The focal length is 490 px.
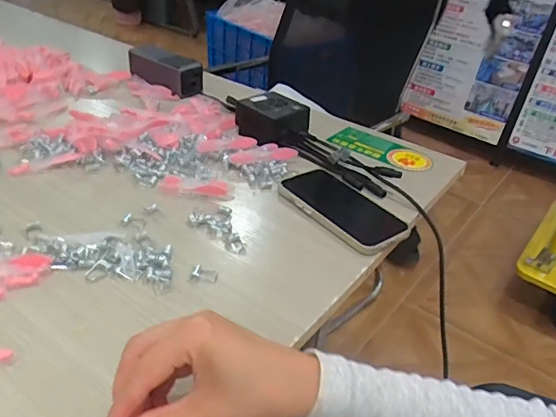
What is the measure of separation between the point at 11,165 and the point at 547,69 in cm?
218.3

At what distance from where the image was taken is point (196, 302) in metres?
0.405

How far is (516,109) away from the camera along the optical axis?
222.8 cm

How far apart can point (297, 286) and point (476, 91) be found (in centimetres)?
214.4

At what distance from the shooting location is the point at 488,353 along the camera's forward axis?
130.6 centimetres

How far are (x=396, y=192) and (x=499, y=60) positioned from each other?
1859 millimetres

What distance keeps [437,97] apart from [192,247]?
215.1cm

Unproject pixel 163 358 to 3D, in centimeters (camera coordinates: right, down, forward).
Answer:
(-6.2, 8.2, 26.9)

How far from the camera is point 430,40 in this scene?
2.341 m

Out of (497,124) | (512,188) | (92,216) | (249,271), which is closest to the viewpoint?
(249,271)

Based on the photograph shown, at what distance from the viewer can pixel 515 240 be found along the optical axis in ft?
5.911

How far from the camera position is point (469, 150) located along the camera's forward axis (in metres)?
2.238

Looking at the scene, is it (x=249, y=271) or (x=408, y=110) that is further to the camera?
(x=408, y=110)

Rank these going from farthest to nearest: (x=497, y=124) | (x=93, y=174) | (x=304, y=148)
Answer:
(x=497, y=124)
(x=304, y=148)
(x=93, y=174)

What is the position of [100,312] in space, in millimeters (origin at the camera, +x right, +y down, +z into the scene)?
(-139, 81, 388)

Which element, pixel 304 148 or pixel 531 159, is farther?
pixel 531 159

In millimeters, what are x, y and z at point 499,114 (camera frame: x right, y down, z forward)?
(1066, -449, 2323)

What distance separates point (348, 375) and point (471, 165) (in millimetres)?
2012

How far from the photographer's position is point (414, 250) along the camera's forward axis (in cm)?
151.5

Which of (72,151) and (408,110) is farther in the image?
(408,110)

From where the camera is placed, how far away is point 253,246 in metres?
0.468

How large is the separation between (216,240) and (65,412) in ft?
0.656

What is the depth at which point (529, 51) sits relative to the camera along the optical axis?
6.923 ft
